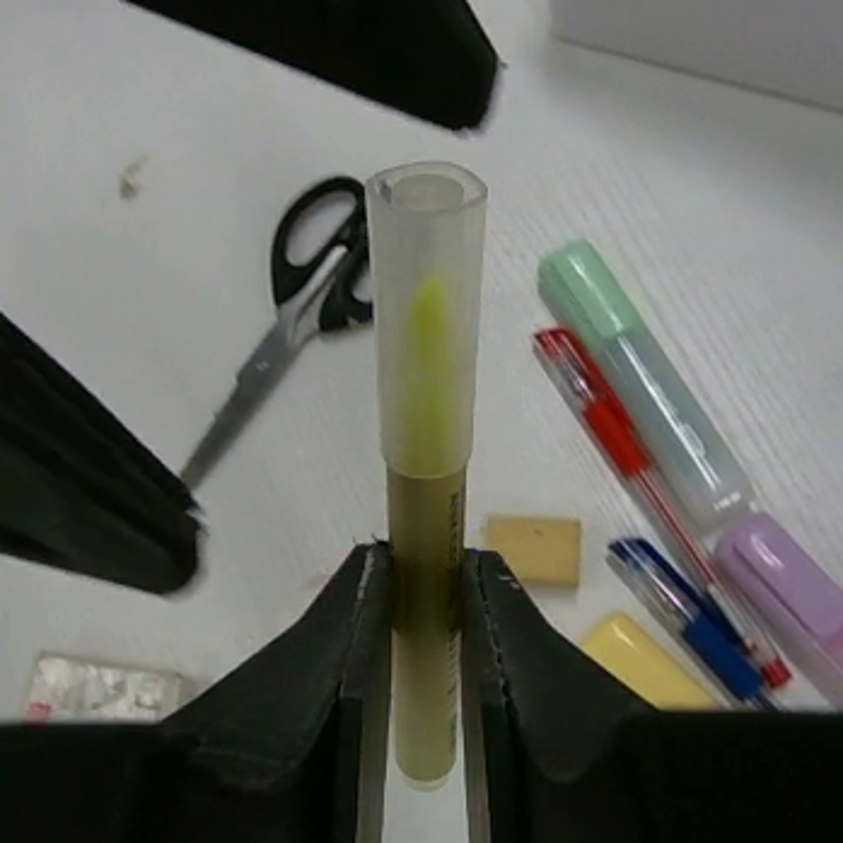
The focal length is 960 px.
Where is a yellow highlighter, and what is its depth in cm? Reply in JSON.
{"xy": [428, 204], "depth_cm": 10.4}
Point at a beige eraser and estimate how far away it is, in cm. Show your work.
Position in the image: (542, 547)
Edge pixels: (531, 582), (534, 516)
Size in pixels = √((534 - 531)² + (582 - 516)²) = 66 px
Real size ≈ 2.2 cm
Depth = focal length · real size / size in pixels = 960 · 2.2 / 66 = 32.0 cm
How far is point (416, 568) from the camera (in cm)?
13.9
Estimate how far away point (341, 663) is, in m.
0.096
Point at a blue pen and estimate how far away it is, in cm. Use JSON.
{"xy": [670, 597], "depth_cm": 31.4}
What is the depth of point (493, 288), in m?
0.371
